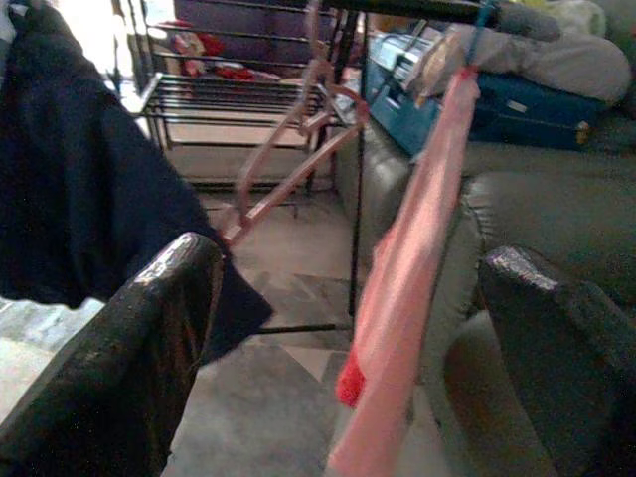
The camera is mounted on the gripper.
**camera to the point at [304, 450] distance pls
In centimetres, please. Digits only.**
81

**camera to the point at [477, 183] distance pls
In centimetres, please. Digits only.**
68

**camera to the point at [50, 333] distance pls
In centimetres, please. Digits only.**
98

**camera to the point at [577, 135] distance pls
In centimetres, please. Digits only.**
94

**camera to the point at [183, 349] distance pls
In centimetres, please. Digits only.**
8

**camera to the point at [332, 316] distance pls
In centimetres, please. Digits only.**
113

